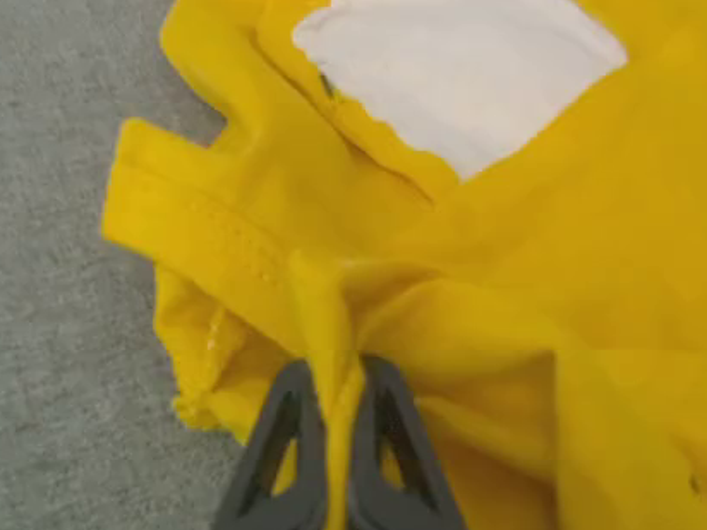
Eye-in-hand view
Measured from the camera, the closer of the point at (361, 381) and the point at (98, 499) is the point at (361, 381).
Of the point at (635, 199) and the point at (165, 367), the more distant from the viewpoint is the point at (635, 199).
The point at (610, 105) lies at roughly 17.5 centimetres from the camera.
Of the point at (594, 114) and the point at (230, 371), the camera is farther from the point at (594, 114).
